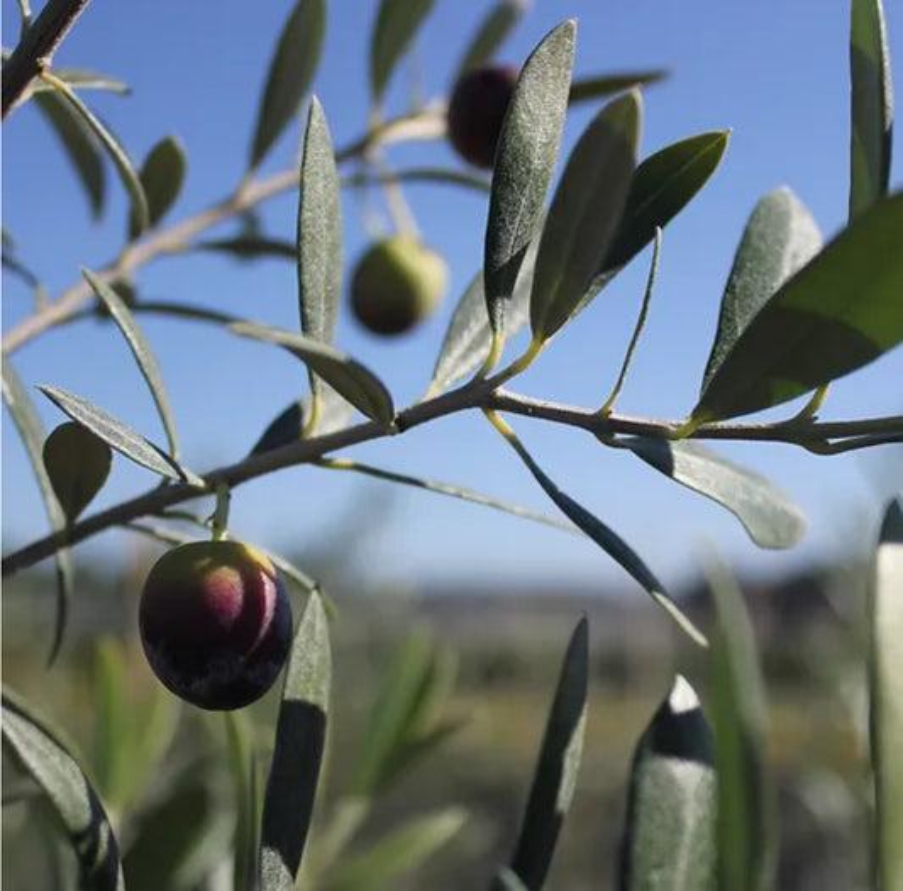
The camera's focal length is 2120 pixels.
Of the surface at (858, 266) and the surface at (236, 675), the one in front from the camera's view is the surface at (858, 266).
From the viewpoint of this photo, the narrow lance-shaped leaf located at (524, 166) is 0.248 metres away.
The actual distance between the narrow lance-shaped leaf located at (524, 166) and the surface at (858, 266) is close to 0.049 metres.
Taking depth into account, the surface at (725, 403) and the surface at (236, 675) are 0.068 metres apart.
The distance between the camera and the surface at (239, 639) comes out to 0.257 metres.
Measured from the camera, the surface at (725, 403) is 0.239 metres away.
